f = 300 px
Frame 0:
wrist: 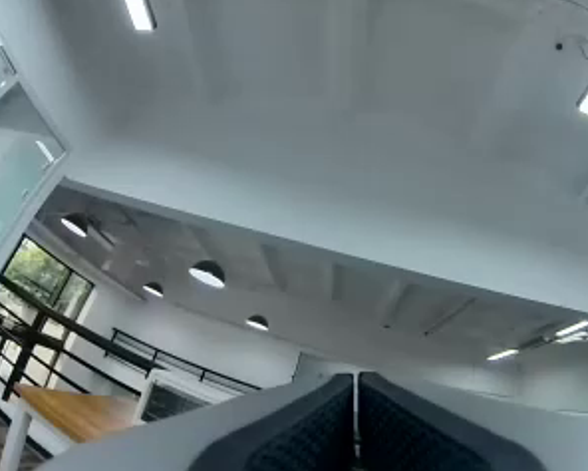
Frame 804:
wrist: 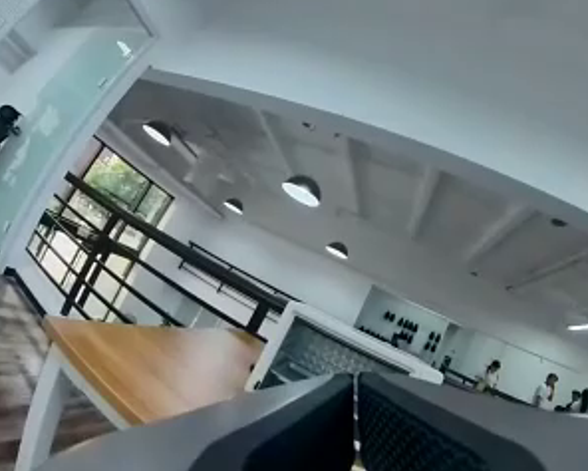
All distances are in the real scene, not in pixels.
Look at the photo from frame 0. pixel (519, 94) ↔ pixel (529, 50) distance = 1.4 feet
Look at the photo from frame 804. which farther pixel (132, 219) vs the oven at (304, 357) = pixel (132, 219)
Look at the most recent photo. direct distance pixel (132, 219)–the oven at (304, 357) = 5.6 feet
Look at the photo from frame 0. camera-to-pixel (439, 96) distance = 8.4 feet
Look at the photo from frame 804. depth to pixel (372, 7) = 7.2 feet
